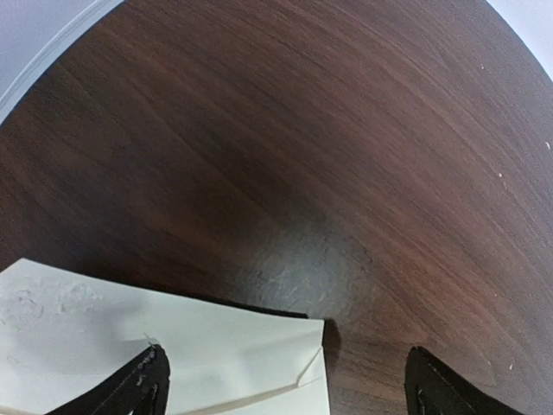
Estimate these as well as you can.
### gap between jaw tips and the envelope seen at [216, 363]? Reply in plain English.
It's 0.033 meters.

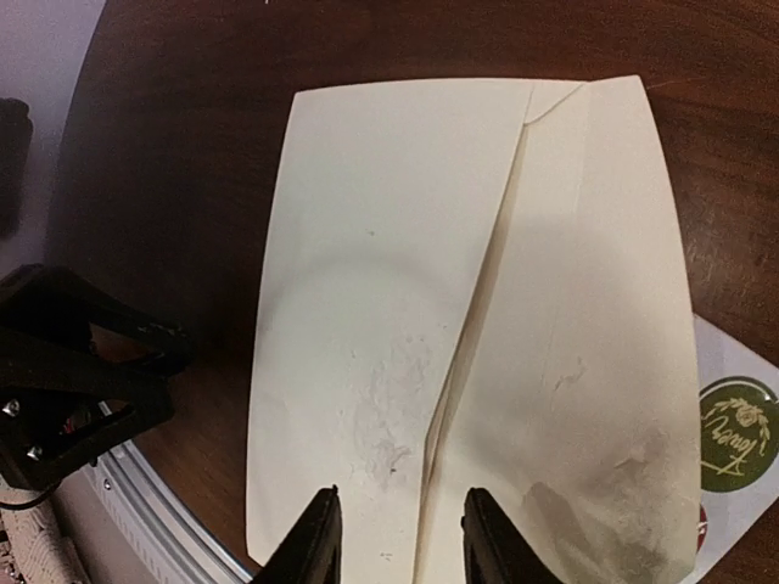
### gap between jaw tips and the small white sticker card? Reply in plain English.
It's 0.091 meters.

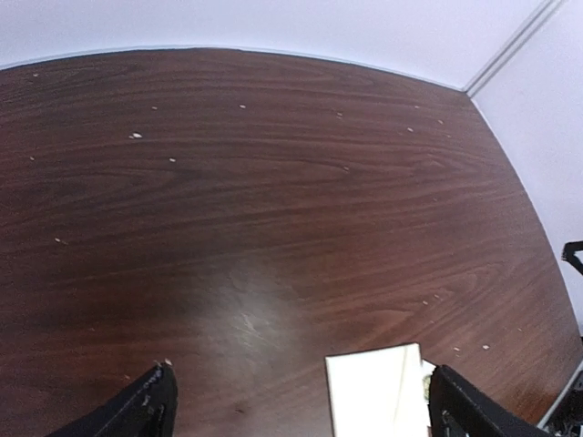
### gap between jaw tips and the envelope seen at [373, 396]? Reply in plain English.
It's 0.218 meters.

